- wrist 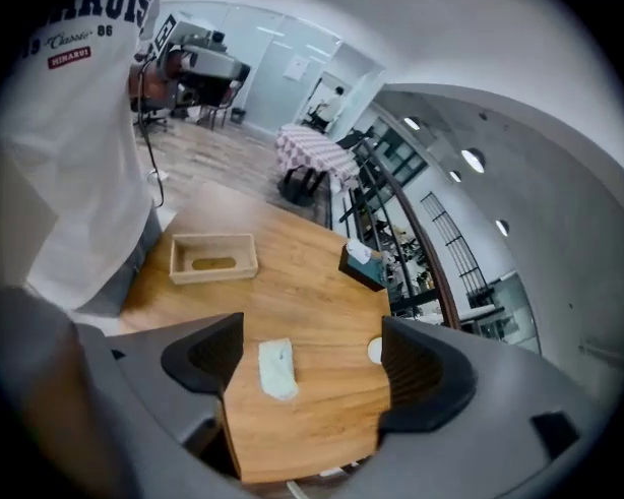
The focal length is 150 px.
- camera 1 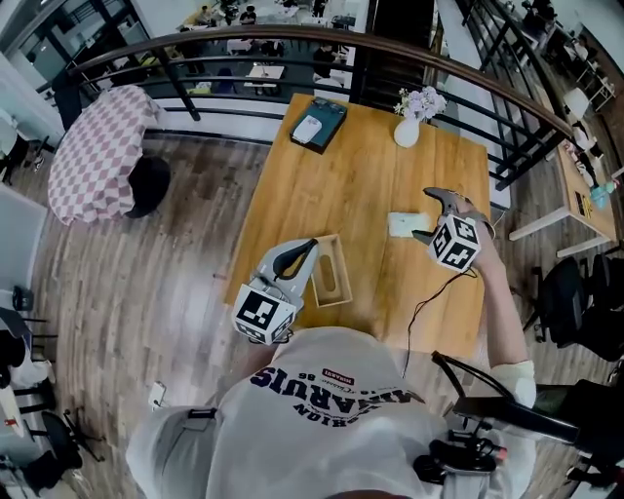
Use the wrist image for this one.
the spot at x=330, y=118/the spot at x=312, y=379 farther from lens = spot at x=330, y=118
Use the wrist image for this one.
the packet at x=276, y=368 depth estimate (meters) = 0.35
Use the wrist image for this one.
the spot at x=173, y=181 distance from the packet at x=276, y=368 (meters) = 2.02
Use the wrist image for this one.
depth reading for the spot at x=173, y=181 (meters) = 1.28
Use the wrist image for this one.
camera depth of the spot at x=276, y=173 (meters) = 2.20
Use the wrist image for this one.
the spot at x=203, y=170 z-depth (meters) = 1.55
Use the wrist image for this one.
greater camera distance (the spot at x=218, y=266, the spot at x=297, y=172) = spot at x=297, y=172
